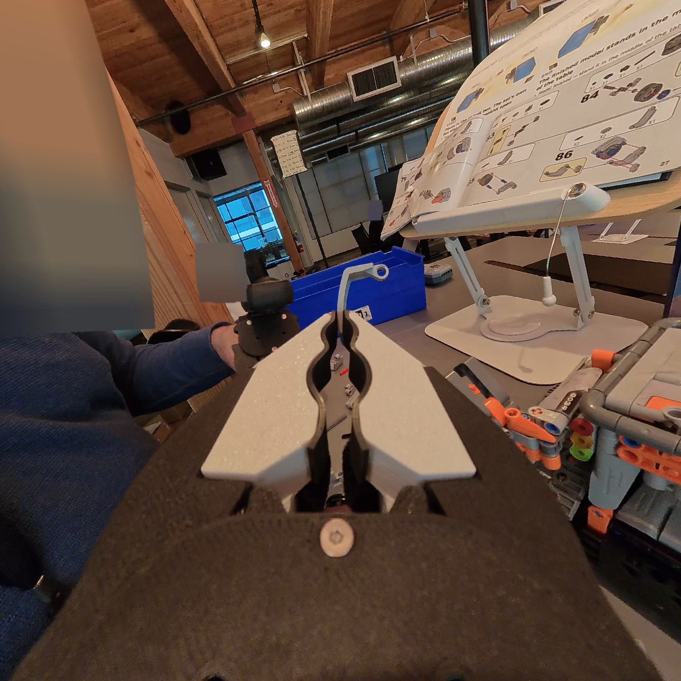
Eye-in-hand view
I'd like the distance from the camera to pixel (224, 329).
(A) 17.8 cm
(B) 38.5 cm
B
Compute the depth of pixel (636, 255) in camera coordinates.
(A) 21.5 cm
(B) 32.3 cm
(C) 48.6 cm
C
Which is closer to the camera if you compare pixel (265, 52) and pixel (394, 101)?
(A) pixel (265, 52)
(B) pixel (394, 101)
A
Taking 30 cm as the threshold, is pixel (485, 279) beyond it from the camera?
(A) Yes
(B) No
A
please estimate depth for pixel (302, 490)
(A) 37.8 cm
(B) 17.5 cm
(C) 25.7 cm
C
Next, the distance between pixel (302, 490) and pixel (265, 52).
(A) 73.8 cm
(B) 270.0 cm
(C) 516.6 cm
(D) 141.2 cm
C
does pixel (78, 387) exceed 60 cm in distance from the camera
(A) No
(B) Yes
A
